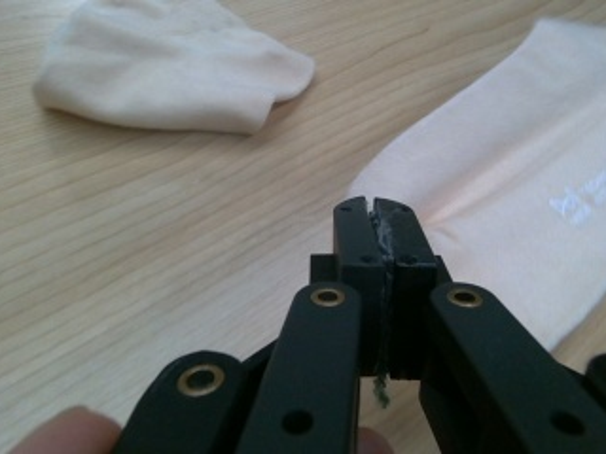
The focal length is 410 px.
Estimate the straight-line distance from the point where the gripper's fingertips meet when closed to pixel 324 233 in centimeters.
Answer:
4.2

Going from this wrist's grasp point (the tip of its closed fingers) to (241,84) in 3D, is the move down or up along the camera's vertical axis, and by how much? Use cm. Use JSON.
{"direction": "up", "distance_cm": 6.5}

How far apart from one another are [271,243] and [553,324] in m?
0.10

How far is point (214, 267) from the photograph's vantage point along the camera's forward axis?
0.14 m

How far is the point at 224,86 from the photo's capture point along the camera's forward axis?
0.540 feet

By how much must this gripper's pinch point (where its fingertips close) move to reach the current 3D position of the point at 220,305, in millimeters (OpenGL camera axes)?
(-44, -19, -22)

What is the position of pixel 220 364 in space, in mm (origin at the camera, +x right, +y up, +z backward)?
(-12, -21, -63)

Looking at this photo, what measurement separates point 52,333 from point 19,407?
0.02m

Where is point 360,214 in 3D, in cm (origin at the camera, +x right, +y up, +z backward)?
(1.4, 0.3, -9.9)

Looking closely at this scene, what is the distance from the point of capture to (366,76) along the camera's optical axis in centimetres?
20.5

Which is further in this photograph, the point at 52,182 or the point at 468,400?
the point at 52,182

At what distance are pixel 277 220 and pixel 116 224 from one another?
5.6 cm

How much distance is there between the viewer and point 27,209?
0.15m

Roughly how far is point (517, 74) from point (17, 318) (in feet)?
0.65

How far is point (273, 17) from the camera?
0.22m

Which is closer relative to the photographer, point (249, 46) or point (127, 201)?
point (127, 201)

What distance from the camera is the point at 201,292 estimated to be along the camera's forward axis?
13.6cm

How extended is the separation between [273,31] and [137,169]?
0.11 meters

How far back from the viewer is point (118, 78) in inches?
6.13

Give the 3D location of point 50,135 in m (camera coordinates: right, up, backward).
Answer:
(-0.098, 0.036, -0.164)

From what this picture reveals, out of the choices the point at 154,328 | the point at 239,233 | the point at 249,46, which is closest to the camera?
the point at 154,328

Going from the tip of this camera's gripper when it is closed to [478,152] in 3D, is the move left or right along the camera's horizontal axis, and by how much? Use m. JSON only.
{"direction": "right", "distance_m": 0.049}

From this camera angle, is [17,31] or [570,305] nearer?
[570,305]

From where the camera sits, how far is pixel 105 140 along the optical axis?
16.6 centimetres

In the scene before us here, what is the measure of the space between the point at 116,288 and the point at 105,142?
64 mm

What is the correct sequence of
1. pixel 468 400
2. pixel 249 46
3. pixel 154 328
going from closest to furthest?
1. pixel 468 400
2. pixel 154 328
3. pixel 249 46

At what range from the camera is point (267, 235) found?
149 mm
